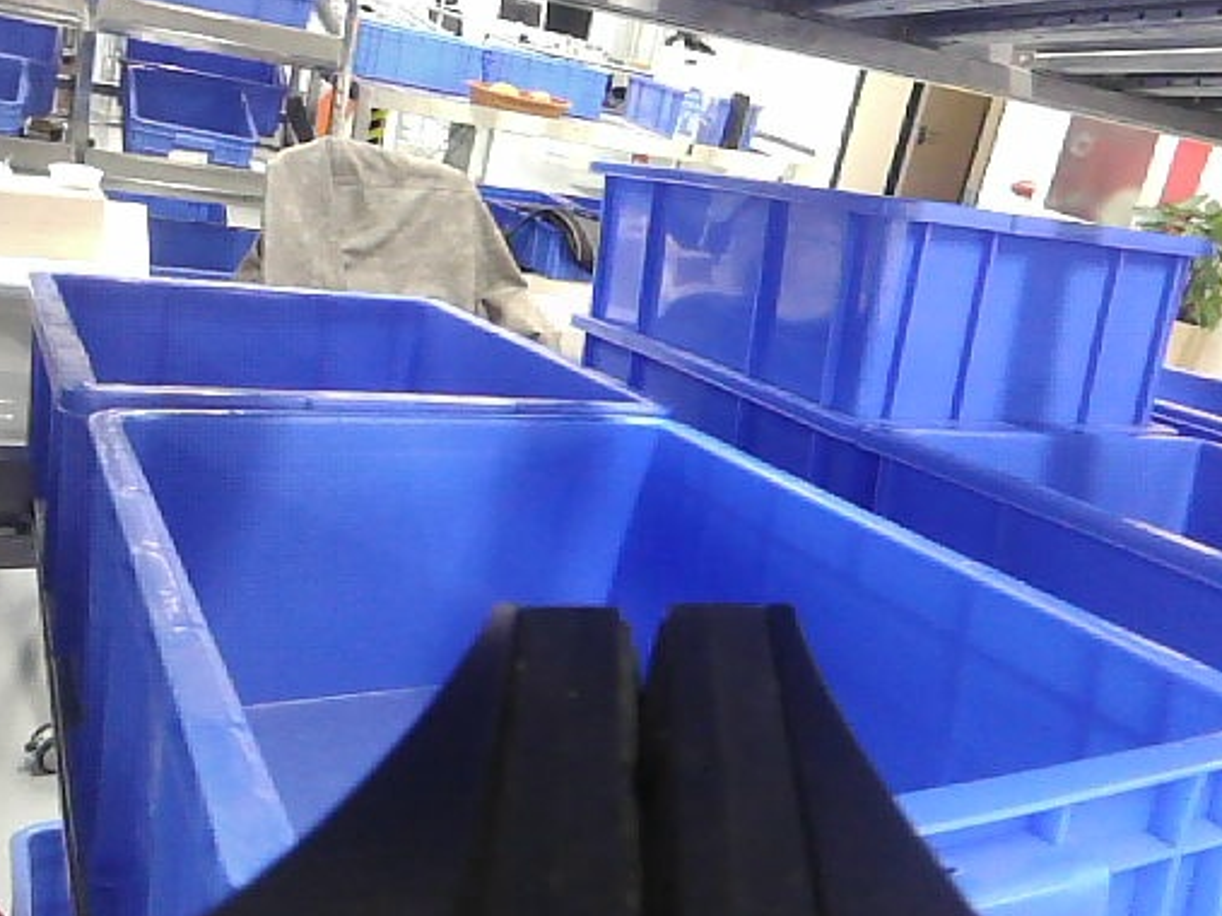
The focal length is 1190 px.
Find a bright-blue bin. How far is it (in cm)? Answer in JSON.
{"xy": [883, 309], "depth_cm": 82.9}
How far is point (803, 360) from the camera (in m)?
0.885
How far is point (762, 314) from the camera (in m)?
0.938
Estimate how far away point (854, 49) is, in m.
1.299
